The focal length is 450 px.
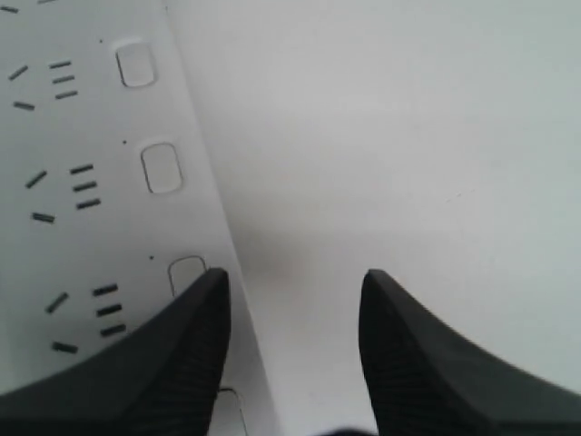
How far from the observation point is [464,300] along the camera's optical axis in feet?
0.57

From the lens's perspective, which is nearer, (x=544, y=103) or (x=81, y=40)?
(x=81, y=40)

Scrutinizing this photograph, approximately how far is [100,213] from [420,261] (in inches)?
4.68

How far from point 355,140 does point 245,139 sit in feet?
0.15

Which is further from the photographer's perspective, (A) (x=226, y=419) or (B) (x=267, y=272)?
(B) (x=267, y=272)

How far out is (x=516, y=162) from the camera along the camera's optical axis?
0.629 feet

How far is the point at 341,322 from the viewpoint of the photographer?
0.557 feet

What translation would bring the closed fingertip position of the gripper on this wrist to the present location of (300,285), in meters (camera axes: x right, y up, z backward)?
(0.003, 0.000, -0.052)

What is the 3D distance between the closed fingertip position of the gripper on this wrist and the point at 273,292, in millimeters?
51

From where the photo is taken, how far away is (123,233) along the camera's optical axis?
138 millimetres

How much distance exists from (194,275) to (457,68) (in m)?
0.15

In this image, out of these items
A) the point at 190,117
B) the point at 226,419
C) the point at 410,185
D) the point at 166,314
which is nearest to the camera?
the point at 166,314

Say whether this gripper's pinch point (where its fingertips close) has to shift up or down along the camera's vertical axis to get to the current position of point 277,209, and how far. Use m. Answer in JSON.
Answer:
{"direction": "up", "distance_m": 0.029}

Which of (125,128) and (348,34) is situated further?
(348,34)

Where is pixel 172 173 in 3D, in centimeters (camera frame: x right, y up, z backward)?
(-3.9, 0.8, -14.7)

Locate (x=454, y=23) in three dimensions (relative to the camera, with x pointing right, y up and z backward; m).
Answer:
(0.077, 0.081, -0.209)

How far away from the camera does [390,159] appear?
189 millimetres

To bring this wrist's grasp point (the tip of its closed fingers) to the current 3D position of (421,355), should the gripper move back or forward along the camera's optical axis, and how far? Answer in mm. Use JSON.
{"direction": "back", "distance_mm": 45}

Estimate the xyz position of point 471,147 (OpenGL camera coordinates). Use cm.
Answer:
(7.8, 2.1, -19.2)

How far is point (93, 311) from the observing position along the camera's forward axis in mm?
130

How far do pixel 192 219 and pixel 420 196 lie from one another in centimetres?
9.5

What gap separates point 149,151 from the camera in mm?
148

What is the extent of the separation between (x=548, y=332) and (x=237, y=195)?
0.13 metres

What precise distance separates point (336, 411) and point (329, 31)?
158 millimetres

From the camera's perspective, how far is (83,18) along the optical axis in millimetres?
161

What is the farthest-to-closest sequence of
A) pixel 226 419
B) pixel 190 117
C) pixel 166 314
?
1. pixel 190 117
2. pixel 226 419
3. pixel 166 314

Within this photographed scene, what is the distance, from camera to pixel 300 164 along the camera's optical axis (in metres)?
0.19
